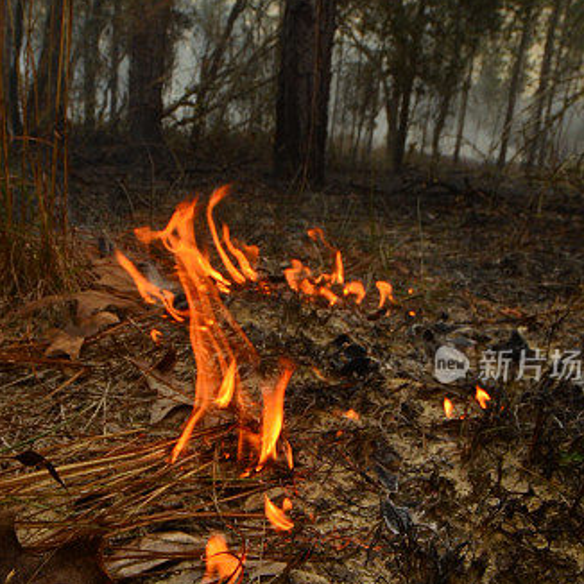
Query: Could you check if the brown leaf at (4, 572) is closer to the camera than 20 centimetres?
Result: no
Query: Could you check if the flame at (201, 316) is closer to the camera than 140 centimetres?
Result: yes
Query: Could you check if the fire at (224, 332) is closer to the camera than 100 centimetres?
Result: yes
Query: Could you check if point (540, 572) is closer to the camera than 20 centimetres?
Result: no
